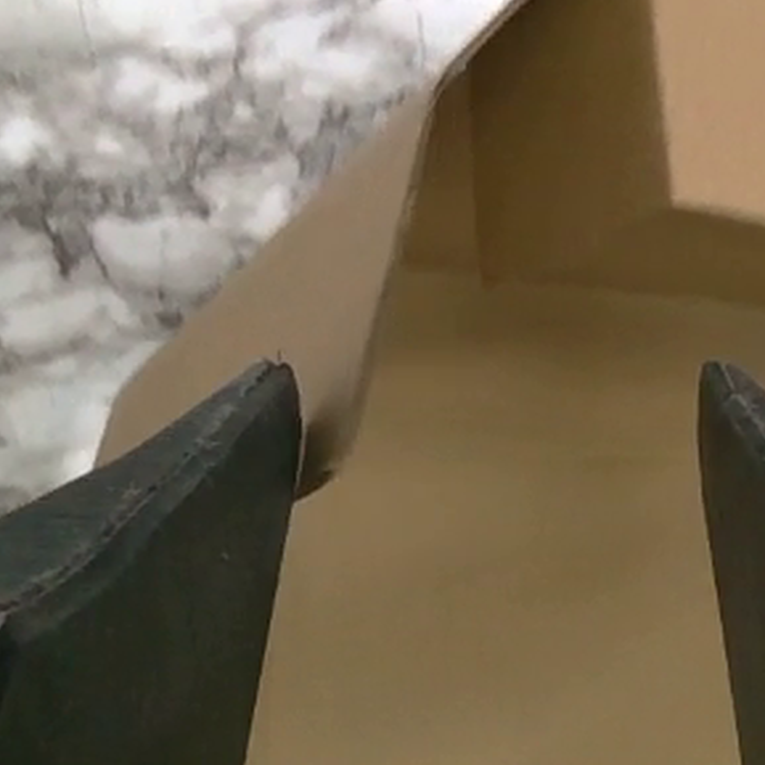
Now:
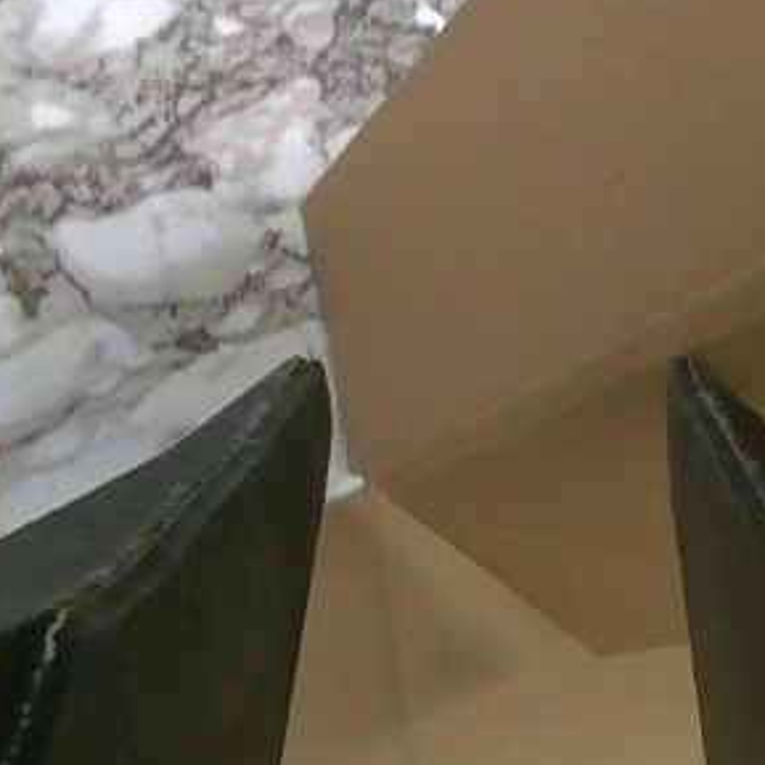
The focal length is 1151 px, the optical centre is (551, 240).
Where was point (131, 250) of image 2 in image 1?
[142, 247]
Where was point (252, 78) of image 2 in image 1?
[253, 150]
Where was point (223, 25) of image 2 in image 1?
[241, 110]
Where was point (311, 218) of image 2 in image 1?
[272, 253]
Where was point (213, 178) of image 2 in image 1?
[210, 212]
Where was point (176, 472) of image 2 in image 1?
on the gripper
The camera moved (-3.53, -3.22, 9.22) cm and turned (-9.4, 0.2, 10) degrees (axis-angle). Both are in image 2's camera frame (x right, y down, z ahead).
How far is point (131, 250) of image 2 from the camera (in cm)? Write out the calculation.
Same point in image 1: (142, 247)
Lens distortion: small
Corrected for the turn = (142, 247) rotated by (9.4, -0.2, -10) degrees = (125, 130)
Parallax in y = 130 − 250 = -120 px
Pixels from centre = 130 − 240 = -110 px
Depth = (focal length × move down − pixels from centre × move ahead) ÷ parallax = (1151 × (-3.22) − (-110) × 9.22) ÷ (-120) = (-3706.22 − (-1014.2)) ÷ (-120) = -2692.02 ÷ (-120) = 22.4 cm
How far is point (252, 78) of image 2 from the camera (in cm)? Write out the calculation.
Same point in image 1: (253, 150)
Lens distortion: small
Corrected for the turn = (253, 150) rotated by (9.4, -0.2, -10) degrees = (214, 12)
Parallax in y = 12 − 78 = -66 px
Pixels from centre = 12 − 240 = -228 px
Depth = (focal length × move down − pixels from centre × move ahead) ÷ parallax = (1151 × (-3.22) − (-228) × 9.22) ÷ (-66) = (-3706.22 − (-2102.16)) ÷ (-66) = -1604.06 ÷ (-66) = 24.3 cm
